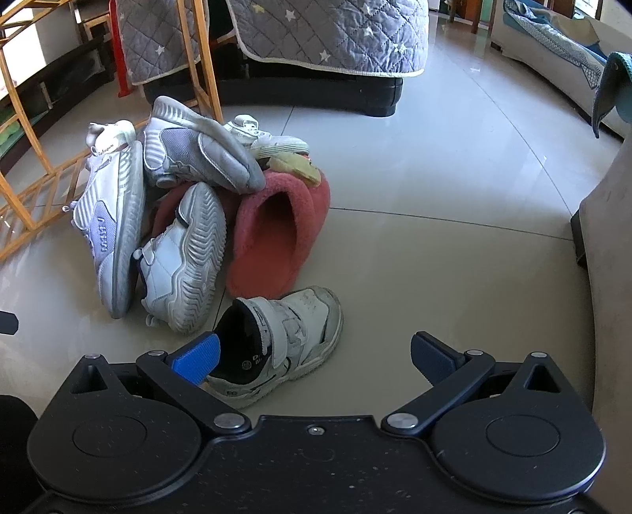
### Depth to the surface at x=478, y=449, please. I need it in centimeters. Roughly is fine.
The depth is 4 cm.

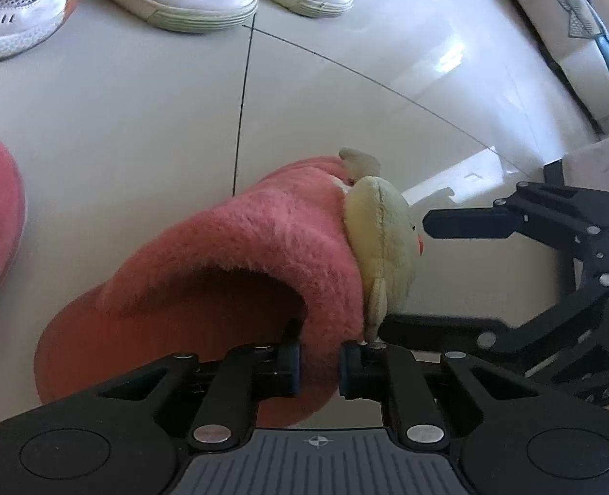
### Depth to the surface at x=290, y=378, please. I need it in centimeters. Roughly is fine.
The depth is 9 cm.

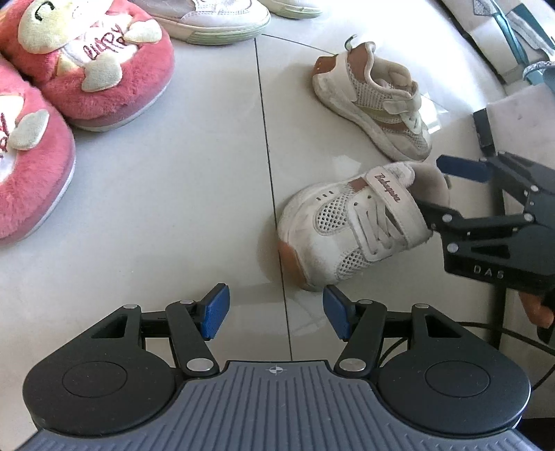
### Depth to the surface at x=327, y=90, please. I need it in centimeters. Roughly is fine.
The depth is 21 cm.

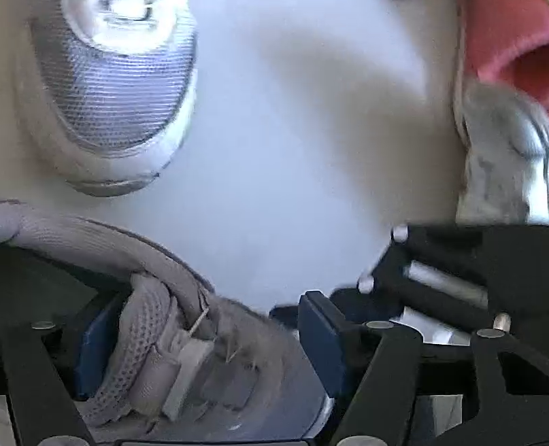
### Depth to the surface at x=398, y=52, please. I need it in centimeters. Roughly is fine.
The depth is 38 cm.

